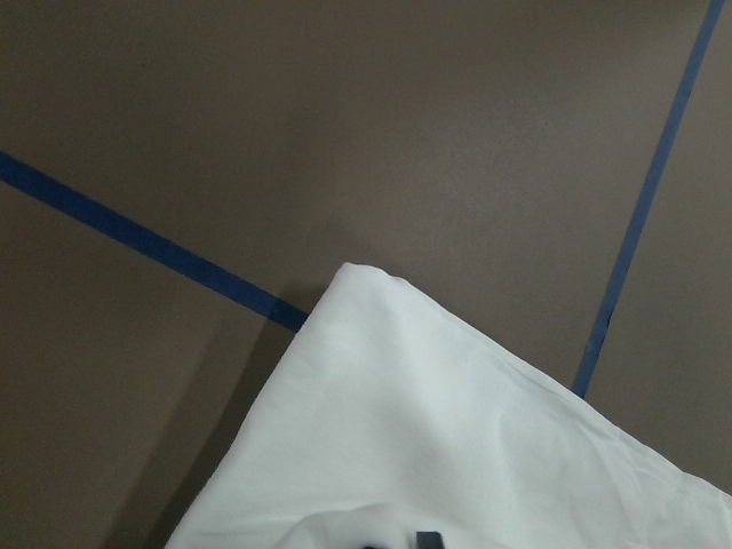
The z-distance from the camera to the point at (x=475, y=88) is 0.27 meters.
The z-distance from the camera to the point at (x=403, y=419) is 0.24 meters.
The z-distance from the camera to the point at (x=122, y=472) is 0.20 meters.
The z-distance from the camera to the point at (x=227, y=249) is 0.23 meters.
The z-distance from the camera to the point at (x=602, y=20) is 0.31 meters.
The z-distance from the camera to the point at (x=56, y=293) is 0.20 meters.
